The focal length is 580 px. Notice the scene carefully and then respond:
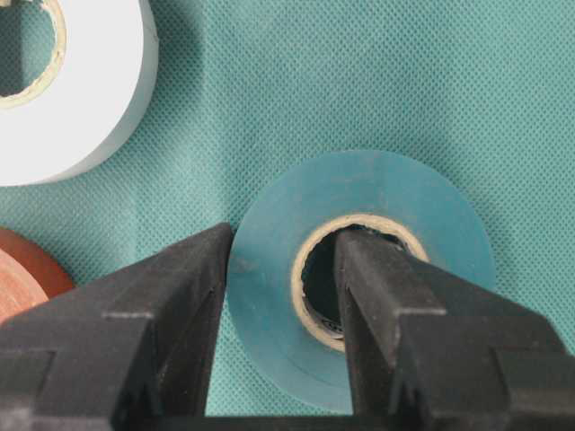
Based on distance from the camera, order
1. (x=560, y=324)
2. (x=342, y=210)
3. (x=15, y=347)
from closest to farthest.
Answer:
(x=15, y=347) < (x=342, y=210) < (x=560, y=324)

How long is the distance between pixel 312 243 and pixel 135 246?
5.3 centimetres

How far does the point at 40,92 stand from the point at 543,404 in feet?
0.422

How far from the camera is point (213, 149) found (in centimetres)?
16.3

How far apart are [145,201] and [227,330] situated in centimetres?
4.4

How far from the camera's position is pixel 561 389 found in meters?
0.078

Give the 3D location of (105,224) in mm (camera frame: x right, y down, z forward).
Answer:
(-51, 0, 166)

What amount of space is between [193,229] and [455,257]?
72mm

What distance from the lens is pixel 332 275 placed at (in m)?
0.161

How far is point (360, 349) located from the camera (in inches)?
5.00

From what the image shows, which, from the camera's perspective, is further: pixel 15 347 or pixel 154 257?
pixel 154 257

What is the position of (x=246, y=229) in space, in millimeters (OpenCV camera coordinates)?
(-10, 2, 148)

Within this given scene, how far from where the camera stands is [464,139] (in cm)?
16.4

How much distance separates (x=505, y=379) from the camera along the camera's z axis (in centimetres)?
7.8

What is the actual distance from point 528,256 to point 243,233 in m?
0.083

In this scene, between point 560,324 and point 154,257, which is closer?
point 154,257

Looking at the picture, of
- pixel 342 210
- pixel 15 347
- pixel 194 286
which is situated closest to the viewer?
pixel 15 347

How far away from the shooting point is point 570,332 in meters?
0.171

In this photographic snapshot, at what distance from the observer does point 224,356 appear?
17.1cm

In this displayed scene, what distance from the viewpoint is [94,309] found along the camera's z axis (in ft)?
0.304

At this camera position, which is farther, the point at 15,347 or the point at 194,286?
the point at 194,286

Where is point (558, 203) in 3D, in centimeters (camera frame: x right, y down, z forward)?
(7.8, -0.6, 16.6)
